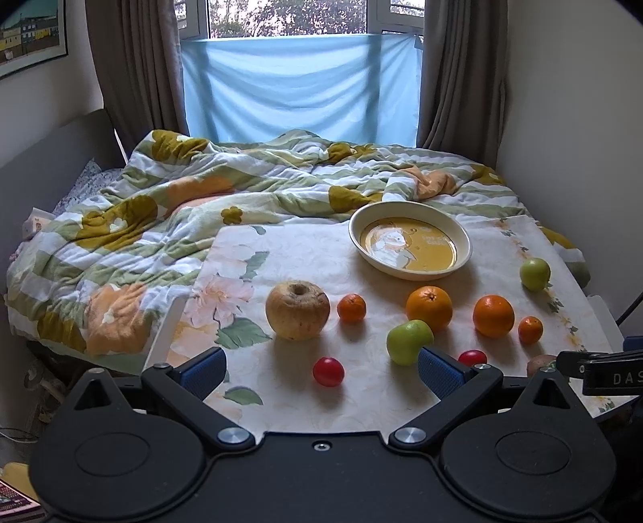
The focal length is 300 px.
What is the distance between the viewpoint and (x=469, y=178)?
1.078 meters

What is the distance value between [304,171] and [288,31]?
0.854 meters

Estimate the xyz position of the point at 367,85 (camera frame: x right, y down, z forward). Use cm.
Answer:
(24.2, -103.9, 134.3)

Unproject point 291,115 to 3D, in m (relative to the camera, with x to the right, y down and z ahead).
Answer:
(-0.166, -0.900, 1.449)

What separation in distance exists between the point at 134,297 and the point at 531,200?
152.2cm

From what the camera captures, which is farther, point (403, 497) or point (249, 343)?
point (249, 343)

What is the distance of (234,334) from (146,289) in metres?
0.470

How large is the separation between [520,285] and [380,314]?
25.1 cm

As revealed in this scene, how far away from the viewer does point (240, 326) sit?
362mm

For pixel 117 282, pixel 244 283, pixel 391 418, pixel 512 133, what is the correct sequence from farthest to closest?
1. pixel 512 133
2. pixel 117 282
3. pixel 244 283
4. pixel 391 418

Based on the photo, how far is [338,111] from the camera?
1441mm

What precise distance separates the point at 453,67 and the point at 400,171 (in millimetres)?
719

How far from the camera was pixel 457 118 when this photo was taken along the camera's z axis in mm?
1285

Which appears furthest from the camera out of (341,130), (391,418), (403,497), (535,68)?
(341,130)

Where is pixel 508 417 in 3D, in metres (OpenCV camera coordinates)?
(0.048, 0.035, 0.060)

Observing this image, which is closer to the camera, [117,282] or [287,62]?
[117,282]

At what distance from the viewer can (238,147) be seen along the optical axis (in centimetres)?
132.2

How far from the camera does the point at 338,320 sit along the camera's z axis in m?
0.368

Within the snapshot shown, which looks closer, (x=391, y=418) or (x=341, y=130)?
(x=391, y=418)

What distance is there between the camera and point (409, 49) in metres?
1.180

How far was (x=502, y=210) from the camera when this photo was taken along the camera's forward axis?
899 millimetres

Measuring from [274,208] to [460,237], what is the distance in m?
0.573

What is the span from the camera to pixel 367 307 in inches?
15.02
